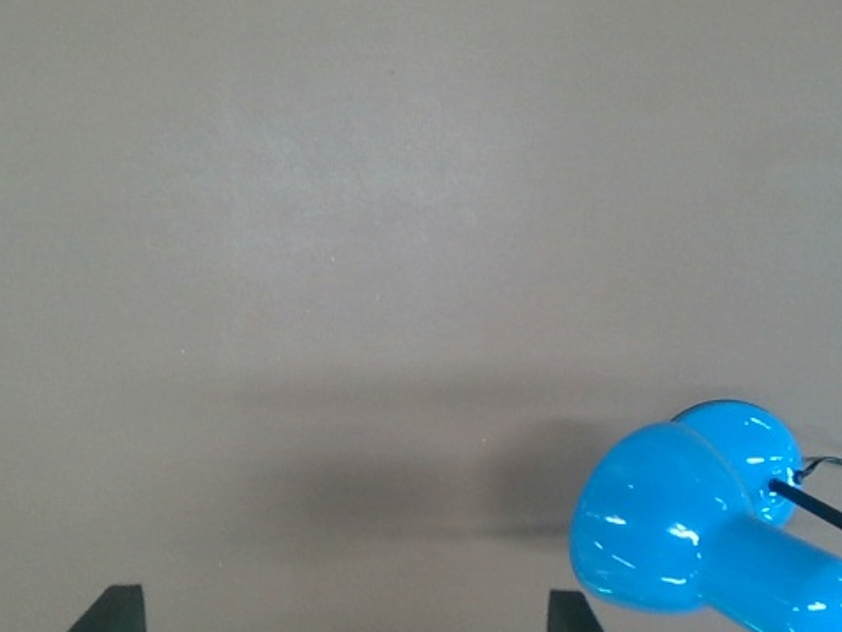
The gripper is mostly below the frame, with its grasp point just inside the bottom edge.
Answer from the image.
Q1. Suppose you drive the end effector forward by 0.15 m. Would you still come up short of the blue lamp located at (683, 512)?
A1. Yes.

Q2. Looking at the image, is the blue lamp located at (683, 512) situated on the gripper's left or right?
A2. right

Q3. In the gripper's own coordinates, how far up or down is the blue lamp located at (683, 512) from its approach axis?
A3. Down 0.046 m.

